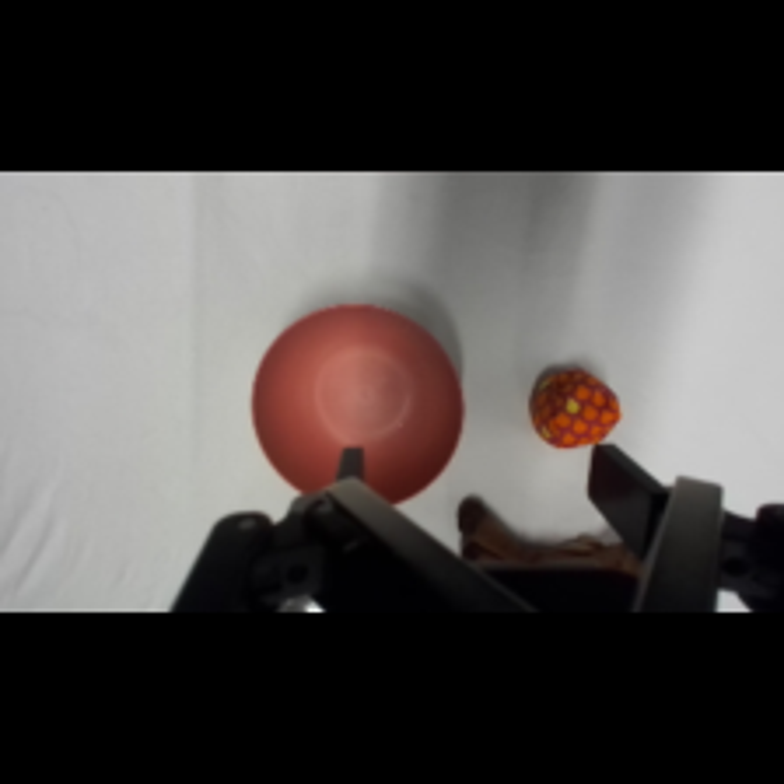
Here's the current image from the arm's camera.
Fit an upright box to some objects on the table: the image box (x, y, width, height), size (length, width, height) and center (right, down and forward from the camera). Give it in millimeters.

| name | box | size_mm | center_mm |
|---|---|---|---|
| orange patterned ball | [532, 371, 91, 77] | [60, 60, 58] | [151, 10, 362] |
| red bowl | [252, 304, 210, 200] | [170, 161, 52] | [-27, 7, 375] |

